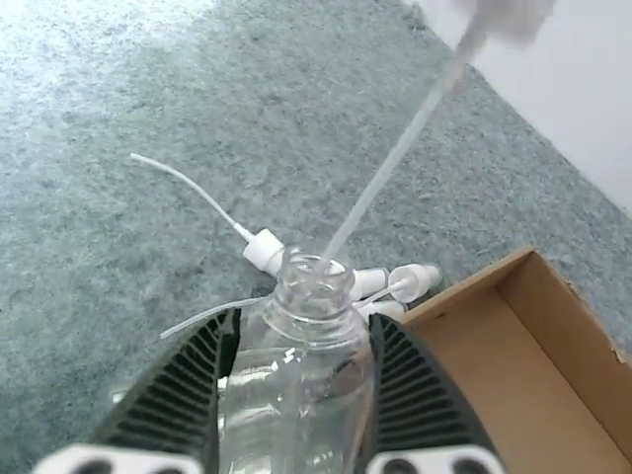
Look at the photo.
The camera sees the spot at (178,303) at a depth of 27 cm.
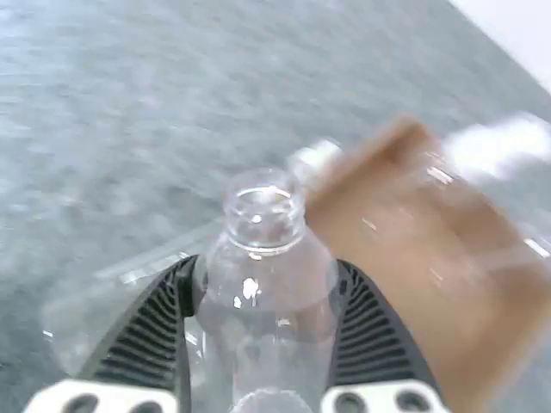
The camera sees the spot at (451,63) at a depth of 38 cm.
